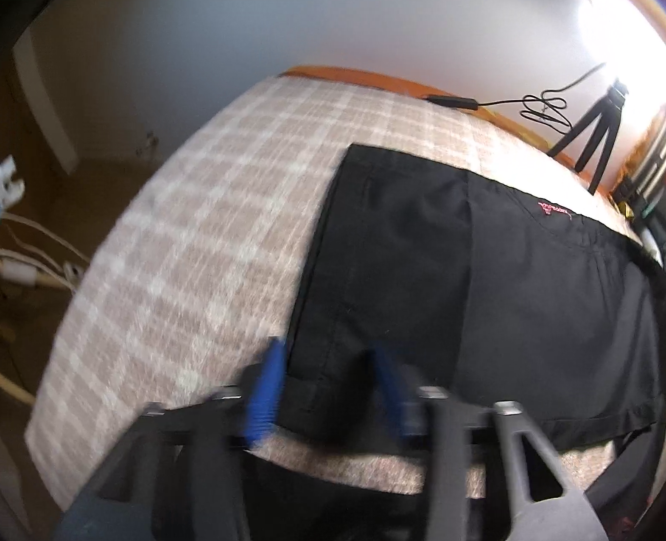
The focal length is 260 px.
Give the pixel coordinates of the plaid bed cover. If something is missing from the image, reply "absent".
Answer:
(199, 232)
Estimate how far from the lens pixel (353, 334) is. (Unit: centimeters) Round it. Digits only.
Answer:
12
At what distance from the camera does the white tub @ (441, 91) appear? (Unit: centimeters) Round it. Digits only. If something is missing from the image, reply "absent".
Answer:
absent
